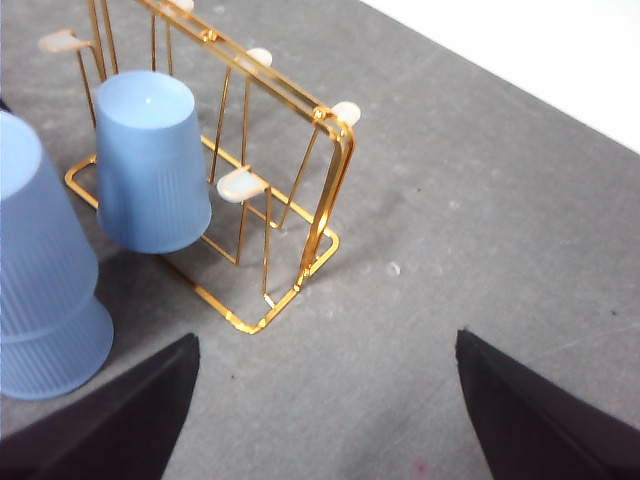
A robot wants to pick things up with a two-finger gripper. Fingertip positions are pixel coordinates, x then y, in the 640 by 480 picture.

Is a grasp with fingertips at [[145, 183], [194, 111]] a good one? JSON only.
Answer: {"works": false, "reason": "blocked"}

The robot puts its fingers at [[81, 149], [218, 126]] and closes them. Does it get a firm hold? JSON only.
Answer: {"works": false, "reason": "blocked"}

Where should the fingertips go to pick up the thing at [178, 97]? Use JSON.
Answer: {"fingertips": [[86, 133], [212, 151]]}

